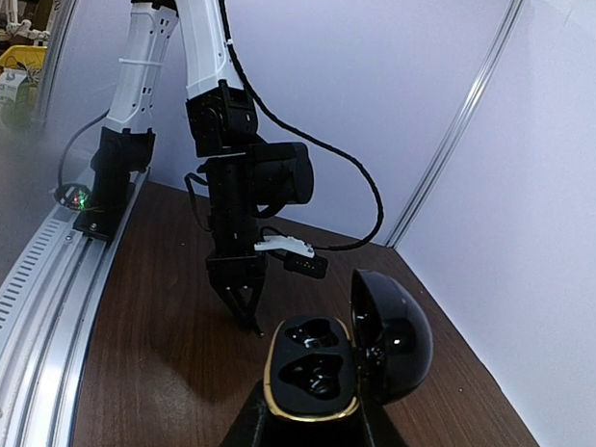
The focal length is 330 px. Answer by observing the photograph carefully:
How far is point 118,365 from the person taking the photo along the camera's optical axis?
28.5 cm

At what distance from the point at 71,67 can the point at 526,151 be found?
104.0 centimetres

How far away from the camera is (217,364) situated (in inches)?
13.80

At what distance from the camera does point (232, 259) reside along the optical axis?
1.194 feet

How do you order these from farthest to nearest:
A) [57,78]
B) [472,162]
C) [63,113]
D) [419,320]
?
[472,162]
[63,113]
[57,78]
[419,320]

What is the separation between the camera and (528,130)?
62.6 centimetres

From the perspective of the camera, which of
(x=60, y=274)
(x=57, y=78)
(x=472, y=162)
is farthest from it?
(x=472, y=162)

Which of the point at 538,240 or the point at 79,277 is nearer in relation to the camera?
the point at 79,277

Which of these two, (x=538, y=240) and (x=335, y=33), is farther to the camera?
(x=335, y=33)

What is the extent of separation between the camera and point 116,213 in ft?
1.587

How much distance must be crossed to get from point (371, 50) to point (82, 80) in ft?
2.143

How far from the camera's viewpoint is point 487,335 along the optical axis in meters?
0.609

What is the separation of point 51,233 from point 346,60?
2.205 feet

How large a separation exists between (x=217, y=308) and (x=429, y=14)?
2.635 feet

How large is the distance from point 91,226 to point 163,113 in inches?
12.43

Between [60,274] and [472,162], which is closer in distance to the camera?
[60,274]

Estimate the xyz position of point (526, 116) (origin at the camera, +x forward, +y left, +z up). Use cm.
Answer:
(63.4, -55.8, 26.3)

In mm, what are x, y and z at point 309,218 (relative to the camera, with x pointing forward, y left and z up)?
(864, -31, 14)

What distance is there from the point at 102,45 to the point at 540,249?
1011 mm

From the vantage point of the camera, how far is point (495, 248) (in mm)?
656

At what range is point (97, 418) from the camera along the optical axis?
0.225m

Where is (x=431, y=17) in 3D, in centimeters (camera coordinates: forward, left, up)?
(65.7, -33.2, 51.5)

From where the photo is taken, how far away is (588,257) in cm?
44.7
